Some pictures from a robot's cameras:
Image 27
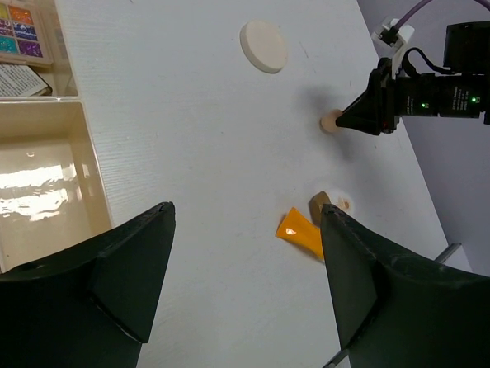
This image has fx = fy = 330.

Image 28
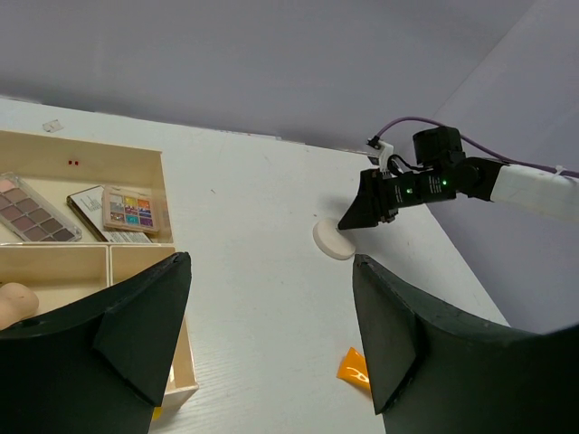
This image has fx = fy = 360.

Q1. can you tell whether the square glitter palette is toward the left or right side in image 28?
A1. Left.

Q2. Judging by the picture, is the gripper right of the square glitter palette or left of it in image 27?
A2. Right.

